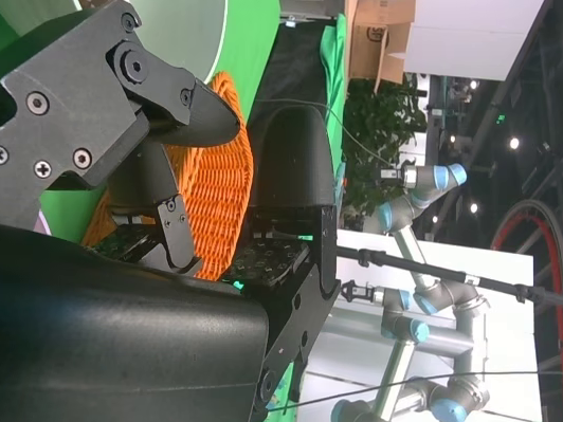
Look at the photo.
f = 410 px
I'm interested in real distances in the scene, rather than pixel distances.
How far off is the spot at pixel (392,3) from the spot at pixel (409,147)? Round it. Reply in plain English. distance from the spot at pixel (409,147) to the spot at pixel (392,3) is roughly 10 ft
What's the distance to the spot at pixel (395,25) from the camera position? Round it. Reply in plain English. In this image, the depth of the spot at pixel (395,25) is roughly 7 ft.
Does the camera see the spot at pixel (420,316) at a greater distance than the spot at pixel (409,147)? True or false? false
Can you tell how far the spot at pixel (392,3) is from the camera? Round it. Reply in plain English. The spot at pixel (392,3) sits 7 ft from the camera.
